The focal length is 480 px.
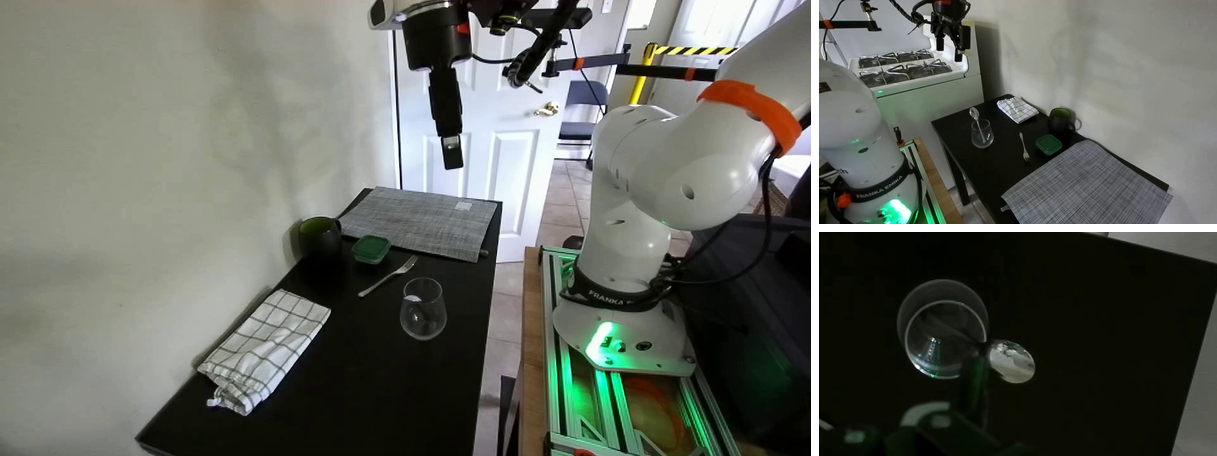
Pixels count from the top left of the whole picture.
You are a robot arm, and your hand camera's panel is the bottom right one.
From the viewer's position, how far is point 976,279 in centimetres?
51.5

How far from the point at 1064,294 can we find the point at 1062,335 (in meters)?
0.047

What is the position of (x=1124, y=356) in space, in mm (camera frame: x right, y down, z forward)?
(128, 15, 573)

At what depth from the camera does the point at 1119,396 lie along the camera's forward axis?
23.05 inches

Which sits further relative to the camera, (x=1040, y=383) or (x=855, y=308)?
(x=1040, y=383)

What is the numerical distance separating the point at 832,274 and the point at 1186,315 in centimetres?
40.4

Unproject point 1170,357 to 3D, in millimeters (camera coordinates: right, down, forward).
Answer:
(187, 16, 586)

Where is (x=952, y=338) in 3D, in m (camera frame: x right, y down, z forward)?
(-0.064, -0.005, 0.466)

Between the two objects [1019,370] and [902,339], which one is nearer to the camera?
[1019,370]

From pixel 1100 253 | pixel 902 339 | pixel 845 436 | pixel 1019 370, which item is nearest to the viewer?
pixel 845 436

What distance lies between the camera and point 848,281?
0.491 m

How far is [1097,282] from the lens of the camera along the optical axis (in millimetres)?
542

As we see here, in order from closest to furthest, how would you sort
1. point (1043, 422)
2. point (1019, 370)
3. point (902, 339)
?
point (1019, 370), point (902, 339), point (1043, 422)

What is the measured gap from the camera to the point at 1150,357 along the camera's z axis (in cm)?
58.0

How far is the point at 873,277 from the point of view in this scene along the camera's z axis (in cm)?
49.5

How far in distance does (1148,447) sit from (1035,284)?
0.261 meters

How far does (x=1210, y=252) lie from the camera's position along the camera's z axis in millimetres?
859

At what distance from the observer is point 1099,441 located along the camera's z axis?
23.46 inches

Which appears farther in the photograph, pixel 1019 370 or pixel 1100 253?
pixel 1100 253

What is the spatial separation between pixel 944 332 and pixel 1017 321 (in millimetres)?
101

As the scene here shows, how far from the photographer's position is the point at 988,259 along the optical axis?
20.16 inches

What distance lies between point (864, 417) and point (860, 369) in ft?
0.181

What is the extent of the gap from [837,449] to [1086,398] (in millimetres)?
490
